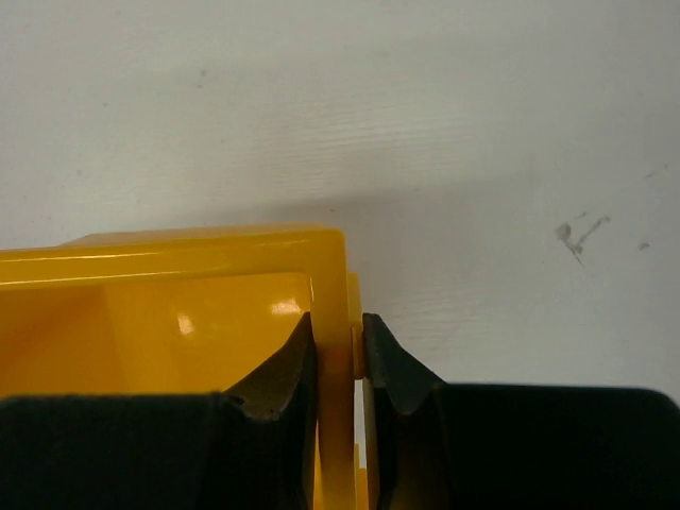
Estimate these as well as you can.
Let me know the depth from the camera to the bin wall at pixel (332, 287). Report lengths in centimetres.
10.8 centimetres or so.
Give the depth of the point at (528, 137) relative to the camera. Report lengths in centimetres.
Looks like 25.0 centimetres.
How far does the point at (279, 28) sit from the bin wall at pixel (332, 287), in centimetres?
Roughly 19.8 centimetres in a straight line.
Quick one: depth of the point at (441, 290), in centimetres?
Its depth is about 27.6 centimetres.
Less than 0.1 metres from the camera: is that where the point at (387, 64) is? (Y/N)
N
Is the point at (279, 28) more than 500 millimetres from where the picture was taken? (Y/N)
N
